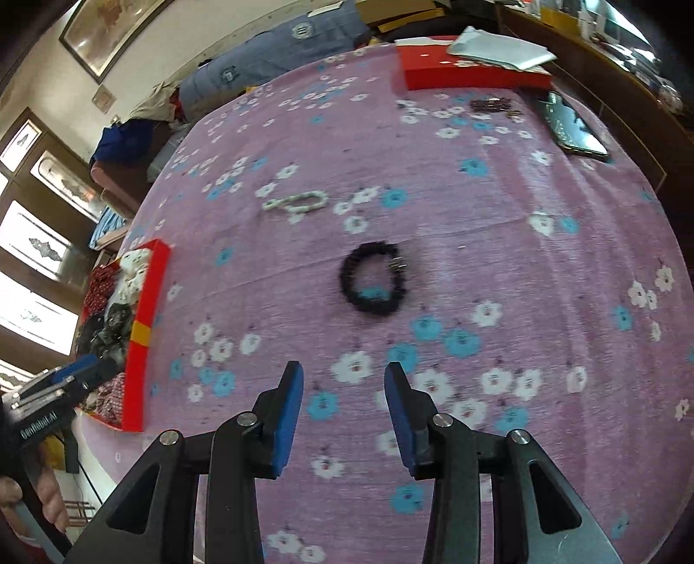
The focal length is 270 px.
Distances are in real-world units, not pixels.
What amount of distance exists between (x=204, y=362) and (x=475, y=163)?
321mm

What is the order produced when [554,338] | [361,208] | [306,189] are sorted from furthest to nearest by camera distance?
[306,189]
[361,208]
[554,338]

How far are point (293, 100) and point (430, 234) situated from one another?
0.404 meters

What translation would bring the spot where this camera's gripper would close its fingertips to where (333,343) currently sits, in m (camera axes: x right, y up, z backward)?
(-0.008, 0.005, -0.062)

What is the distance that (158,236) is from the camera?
0.361 metres

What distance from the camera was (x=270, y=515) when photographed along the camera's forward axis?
0.495 feet

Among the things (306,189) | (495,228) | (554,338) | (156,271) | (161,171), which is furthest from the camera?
(161,171)

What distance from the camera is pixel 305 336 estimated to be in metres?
0.201

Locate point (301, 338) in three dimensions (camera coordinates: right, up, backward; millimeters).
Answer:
(-32, -30, -201)

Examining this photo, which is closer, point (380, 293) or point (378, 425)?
point (378, 425)

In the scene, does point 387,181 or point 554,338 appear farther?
point 387,181

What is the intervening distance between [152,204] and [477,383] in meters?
0.618

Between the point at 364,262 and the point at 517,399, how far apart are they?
151 mm

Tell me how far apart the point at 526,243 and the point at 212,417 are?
298mm

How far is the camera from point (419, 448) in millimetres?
70

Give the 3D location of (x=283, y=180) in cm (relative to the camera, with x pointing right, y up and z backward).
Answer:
(-7.0, 14.0, -28.7)

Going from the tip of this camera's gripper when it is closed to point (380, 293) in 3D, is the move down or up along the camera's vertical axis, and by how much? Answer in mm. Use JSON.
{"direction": "up", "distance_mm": 41}

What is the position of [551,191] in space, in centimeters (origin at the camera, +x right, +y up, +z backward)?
(18.8, 9.7, -17.0)

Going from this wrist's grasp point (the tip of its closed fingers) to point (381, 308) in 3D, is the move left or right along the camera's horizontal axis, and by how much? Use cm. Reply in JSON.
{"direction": "right", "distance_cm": 2.6}

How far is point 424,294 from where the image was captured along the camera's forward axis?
0.182 m

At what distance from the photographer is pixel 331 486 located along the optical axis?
0.494 ft

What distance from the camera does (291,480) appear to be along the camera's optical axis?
6.28 inches

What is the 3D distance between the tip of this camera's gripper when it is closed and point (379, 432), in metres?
0.061

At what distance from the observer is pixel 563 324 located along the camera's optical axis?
13.7cm

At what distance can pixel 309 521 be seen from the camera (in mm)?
142

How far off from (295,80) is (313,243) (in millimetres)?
495

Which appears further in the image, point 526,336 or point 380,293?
point 380,293
